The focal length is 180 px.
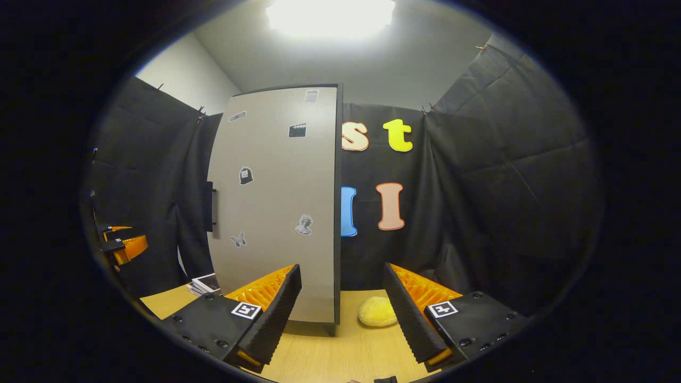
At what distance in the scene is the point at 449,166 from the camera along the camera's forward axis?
0.69 m

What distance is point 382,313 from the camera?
0.39m

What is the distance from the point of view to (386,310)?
1.300 feet

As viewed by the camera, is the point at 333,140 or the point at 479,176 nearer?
the point at 333,140

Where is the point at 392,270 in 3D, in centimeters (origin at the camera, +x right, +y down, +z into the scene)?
(4.4, 7.3, 12.8)

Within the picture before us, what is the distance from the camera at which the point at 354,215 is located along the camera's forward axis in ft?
2.61

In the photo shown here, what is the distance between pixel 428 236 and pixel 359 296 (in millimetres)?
477

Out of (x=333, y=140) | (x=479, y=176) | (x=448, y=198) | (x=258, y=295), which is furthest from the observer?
(x=448, y=198)

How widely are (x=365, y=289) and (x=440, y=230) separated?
52.3cm

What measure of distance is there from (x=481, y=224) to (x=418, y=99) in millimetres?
1095

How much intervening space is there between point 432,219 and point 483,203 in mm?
340

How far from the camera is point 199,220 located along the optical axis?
28.81 inches

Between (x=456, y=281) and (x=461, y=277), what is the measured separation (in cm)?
3.3

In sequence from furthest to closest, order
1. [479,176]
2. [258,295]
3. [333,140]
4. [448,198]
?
[448,198] > [479,176] > [333,140] > [258,295]

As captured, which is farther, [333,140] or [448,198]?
[448,198]

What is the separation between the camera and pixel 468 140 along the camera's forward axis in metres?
0.52

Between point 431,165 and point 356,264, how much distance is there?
71.8 centimetres

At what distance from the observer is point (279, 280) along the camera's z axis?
0.12 meters

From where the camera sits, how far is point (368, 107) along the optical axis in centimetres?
93.1

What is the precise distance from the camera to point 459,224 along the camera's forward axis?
0.62 metres

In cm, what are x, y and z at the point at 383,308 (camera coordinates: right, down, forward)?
(13.4, 40.3, 41.0)

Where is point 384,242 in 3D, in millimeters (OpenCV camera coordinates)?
(214, 262, 786)
